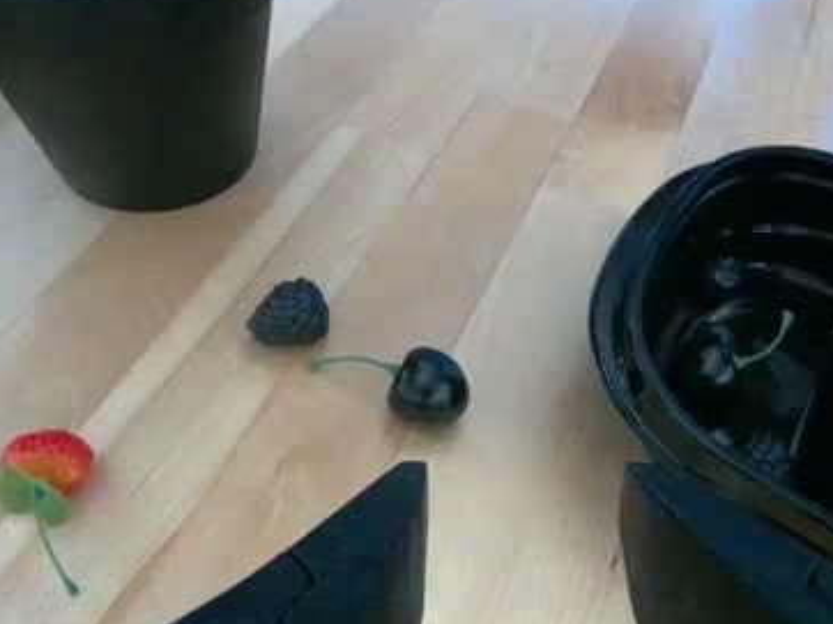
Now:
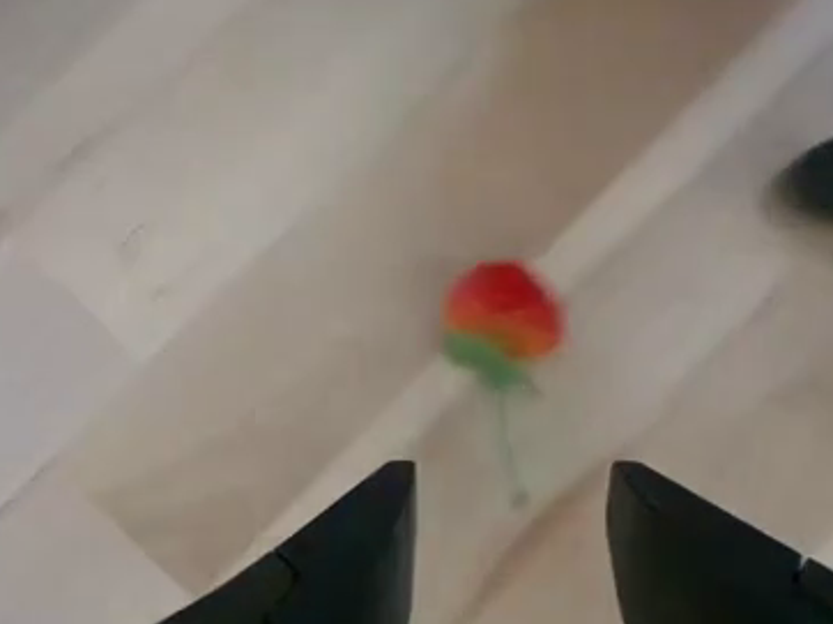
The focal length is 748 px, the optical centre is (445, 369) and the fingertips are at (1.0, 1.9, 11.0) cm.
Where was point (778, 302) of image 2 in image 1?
[270, 405]
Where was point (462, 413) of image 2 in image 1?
[25, 556]
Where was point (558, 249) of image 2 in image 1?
[96, 417]
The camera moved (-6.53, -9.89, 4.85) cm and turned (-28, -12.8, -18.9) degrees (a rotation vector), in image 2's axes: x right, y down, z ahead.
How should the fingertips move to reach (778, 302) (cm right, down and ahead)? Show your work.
Same point in image 1: (270, 405)
Lens distortion: small
Corrected for the turn = (270, 405) rotated by (28, 12.8, 18.9) degrees = (493, -12)
Shift in y = -12 - 302 = -314 px
Pixels from centre = -12 - 369 = -381 px
Depth = (focal length * move down - pixels from centre * move ahead) / shift = (748 * (-9.89) - (-381) * 4.85) / (-314) = (-7397.72 - (-1847.85)) / (-314) = -5549.87 / (-314) = 17.7 cm
Right of the camera = (x - centre x) * depth / focal length = (778 - 445) * 17.7 / 748 = 7.9 cm
Down from the camera = (y - centre y) * depth / focal length = (302 - 369) * 17.7 / 748 = -1.6 cm
Offset = (right, down, depth) - fingertips = (7.9, -1.6, 17.7) - (1.0, 1.9, 11.0) = (6.9, -3.5, 6.7) cm
Would the fingertips close on that exact spot? no
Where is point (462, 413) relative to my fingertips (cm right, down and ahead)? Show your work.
Same point in image 1: (25, 556)
Lens distortion: small
Corrected for the turn = (25, 556) rotated by (28, 12.8, 18.9) degrees = (236, 74)
Shift in y = 74 - 413 = -339 px
Pixels from centre = 74 - 369 = -295 px
Depth = (focal length * move down - pixels from centre * move ahead) / shift = (748 * (-9.89) - (-295) * 4.85) / (-339) = (-7397.72 - (-1430.75)) / (-339) = -5966.97 / (-339) = 17.6 cm
Right of the camera = (x - centre x) * depth / focal length = (462 - 445) * 17.6 / 748 = 0.4 cm
Down from the camera = (y - centre y) * depth / focal length = (413 - 369) * 17.6 / 748 = 1.0 cm
Offset = (right, down, depth) - fingertips = (0.4, 1.0, 17.6) - (1.0, 1.9, 11.0) = (-0.6, -0.9, 6.6) cm
Would the fingertips close on that exact spot? no
